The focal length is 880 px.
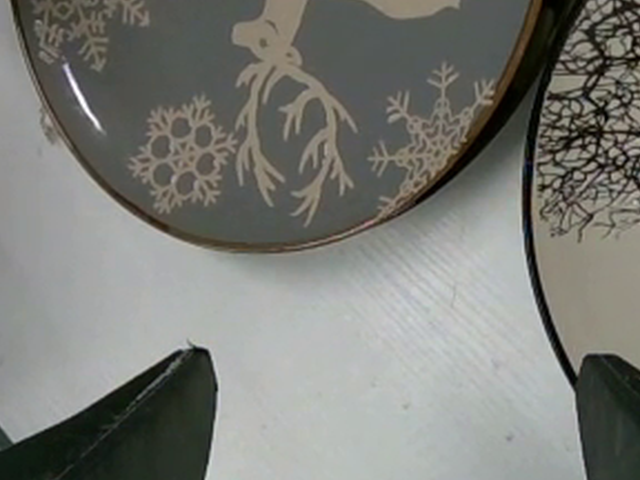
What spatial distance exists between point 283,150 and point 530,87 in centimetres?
8.5

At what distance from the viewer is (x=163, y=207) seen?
32.2 centimetres

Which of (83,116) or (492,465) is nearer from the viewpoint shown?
(492,465)

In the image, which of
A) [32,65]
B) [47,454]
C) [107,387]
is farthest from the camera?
[107,387]

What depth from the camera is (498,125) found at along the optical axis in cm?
25.9

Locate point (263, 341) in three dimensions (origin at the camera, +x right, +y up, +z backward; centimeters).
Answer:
(-2.1, -3.9, -34.3)

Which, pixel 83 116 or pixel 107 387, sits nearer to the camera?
pixel 83 116

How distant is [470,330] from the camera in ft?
0.967

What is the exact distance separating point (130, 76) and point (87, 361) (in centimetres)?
13.5

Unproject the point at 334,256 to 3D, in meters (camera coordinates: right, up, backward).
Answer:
(0.006, -0.006, -0.320)

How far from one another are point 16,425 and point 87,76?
0.595ft

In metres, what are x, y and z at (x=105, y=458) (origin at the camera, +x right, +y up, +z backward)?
(-0.024, -0.025, -0.101)

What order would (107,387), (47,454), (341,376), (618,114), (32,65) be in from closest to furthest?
(47,454), (618,114), (341,376), (32,65), (107,387)

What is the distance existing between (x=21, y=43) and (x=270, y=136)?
0.126m

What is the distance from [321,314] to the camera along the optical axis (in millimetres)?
327

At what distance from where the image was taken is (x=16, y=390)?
42.4 cm

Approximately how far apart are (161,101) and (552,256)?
15.2 centimetres

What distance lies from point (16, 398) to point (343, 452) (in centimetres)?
17.9

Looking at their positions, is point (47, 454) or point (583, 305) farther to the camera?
point (583, 305)

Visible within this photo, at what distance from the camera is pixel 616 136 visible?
0.252 m

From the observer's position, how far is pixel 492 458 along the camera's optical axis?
298 millimetres

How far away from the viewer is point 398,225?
303 millimetres

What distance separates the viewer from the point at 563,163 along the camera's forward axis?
25.8 cm
